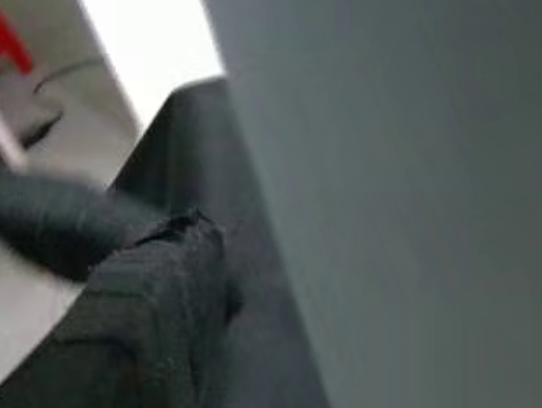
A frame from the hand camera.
Find the distance between the surface at (339, 25) and the surface at (497, 206).
around 1.8 centimeters
how far the surface at (190, 275) from the surface at (453, 220)
around 4.6 centimeters
Identify the one closer to the camera: the surface at (87, 329) or the surface at (497, 206).
the surface at (497, 206)
